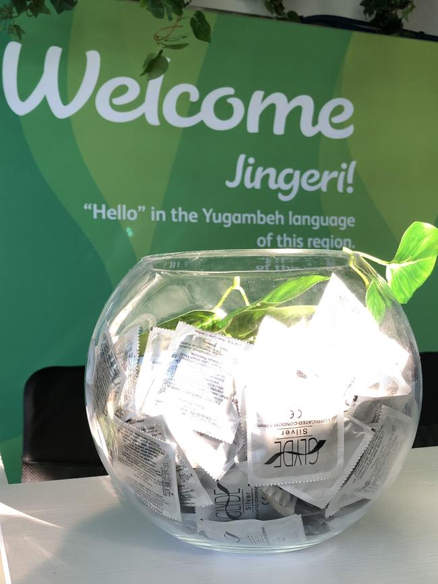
From where the picture was taken, the green plant stem at (366,256) is about 608 mm away.
The camera sees the black chair at (56,427) at a depth of 1272 mm.
The round glass bowl is at a depth of 519 mm.
